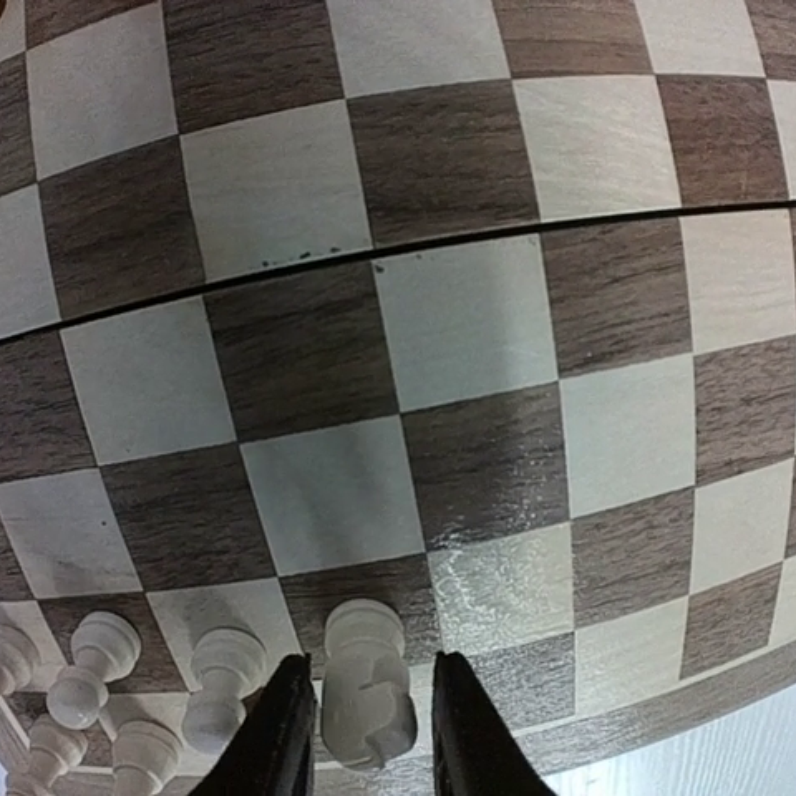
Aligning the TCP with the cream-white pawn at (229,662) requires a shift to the left.
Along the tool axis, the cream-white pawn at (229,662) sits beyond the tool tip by 0.4 in.
